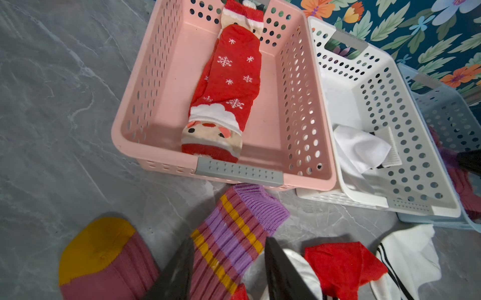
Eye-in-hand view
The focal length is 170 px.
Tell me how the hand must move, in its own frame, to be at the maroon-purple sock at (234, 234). right: 0.3 cm / down: 8.3 cm / forward: 7.2 cm
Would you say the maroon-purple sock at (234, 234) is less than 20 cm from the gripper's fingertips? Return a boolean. true
